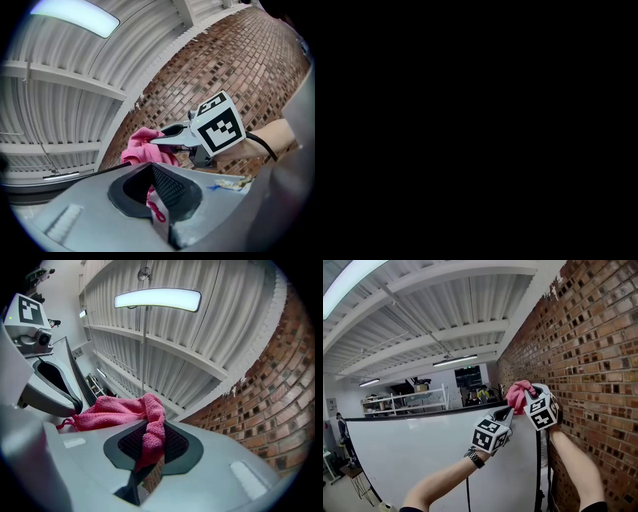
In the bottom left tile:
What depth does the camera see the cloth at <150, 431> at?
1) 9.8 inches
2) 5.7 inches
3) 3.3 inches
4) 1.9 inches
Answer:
3
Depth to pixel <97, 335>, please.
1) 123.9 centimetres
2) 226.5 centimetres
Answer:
2
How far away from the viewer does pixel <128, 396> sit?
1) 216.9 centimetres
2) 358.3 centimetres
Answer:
2
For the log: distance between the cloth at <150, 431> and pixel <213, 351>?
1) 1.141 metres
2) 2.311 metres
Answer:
1
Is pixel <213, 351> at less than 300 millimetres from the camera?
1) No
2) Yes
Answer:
1
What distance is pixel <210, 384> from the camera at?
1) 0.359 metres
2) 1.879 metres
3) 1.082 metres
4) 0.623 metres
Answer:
3
